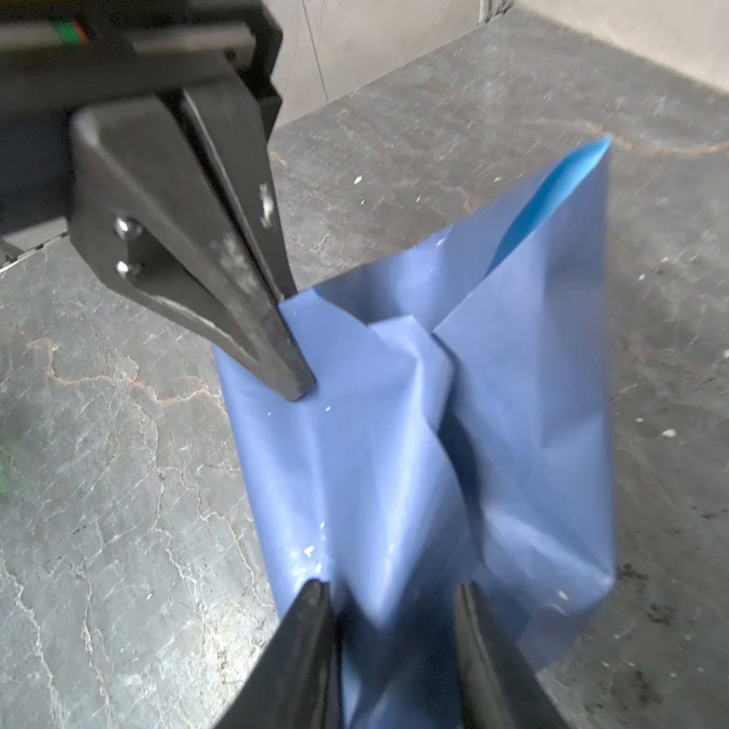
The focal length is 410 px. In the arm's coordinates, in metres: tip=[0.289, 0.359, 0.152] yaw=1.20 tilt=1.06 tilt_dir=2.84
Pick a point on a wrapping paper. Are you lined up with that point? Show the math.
Wrapping paper: at (398, 434)
Spot straight below the gripper: (397, 598)
Gap right in the picture ≈ 0.002 m
Gap up in the picture ≈ 0.030 m
Picture right, in the arm's axes = (cos(yaw), sin(yaw)) = (cos(1.20), sin(1.20)) = (0.362, 0.932)
Picture up, in the arm's axes = (-sin(yaw), cos(yaw)) = (-0.932, 0.362)
Move = gap right × picture right + gap up × picture up = 0.002 × (0.362, 0.932) + 0.030 × (-0.932, 0.362) = (-0.027, 0.013) m
Target = tip + move = (0.289, 0.359) + (-0.027, 0.013) = (0.262, 0.372) m
Distance to move = √((-0.027)² + 0.013²) = 0.030 m
Lined up (within 0.02 m)? 0.030 ≥ 0.02, so no
